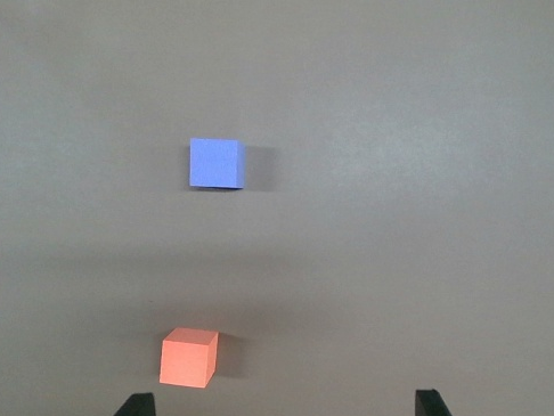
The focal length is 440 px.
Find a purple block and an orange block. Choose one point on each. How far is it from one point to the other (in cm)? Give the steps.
Purple block: pixel (217, 163), depth ≈ 55.0 cm
Orange block: pixel (188, 357), depth ≈ 58.2 cm
Gap in the image plane ≈ 25.5 cm
Depth gap = 58.2 - 55.0 = 3.2 cm
Distance = √(gap in the image plane² + depth gap²) = √(25.5² + 3.2²) = 25.7 cm
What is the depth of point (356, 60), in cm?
59.2
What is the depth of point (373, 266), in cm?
62.3
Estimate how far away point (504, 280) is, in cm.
62.1
